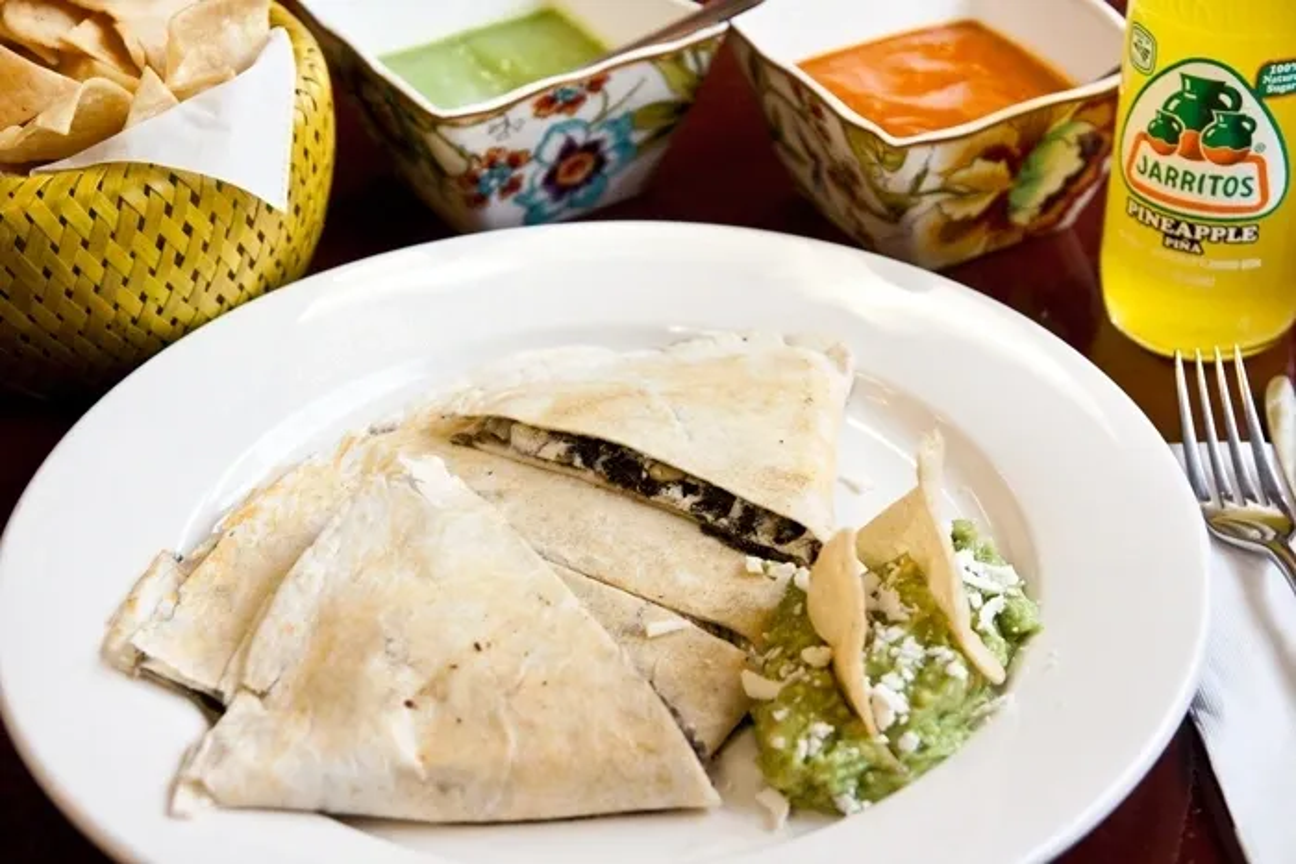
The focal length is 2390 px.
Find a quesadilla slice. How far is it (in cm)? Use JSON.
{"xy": [436, 681], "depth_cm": 64.1}
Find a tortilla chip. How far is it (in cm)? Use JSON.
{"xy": [928, 554], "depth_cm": 64.7}
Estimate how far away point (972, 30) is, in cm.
89.3
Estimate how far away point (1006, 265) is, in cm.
84.5
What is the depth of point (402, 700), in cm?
63.8
